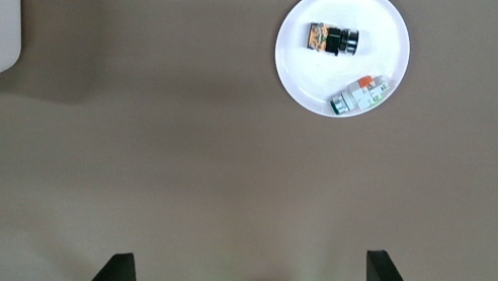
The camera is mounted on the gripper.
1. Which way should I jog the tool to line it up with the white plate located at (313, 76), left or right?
Right for the white plate located at (313, 76).
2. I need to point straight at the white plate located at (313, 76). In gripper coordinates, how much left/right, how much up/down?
You'd move 68 millimeters right and 69 millimeters up.
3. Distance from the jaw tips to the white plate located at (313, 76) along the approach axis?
I'd say 416 millimeters.
